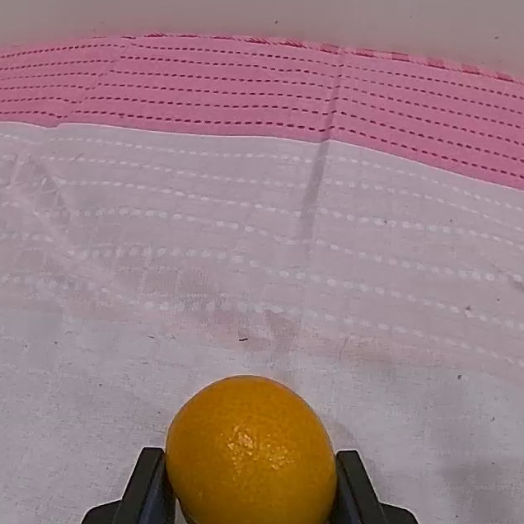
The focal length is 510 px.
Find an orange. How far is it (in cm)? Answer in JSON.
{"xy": [250, 456], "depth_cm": 9.8}
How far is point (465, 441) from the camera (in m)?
0.130
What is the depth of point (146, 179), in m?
0.208
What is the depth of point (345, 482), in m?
0.103
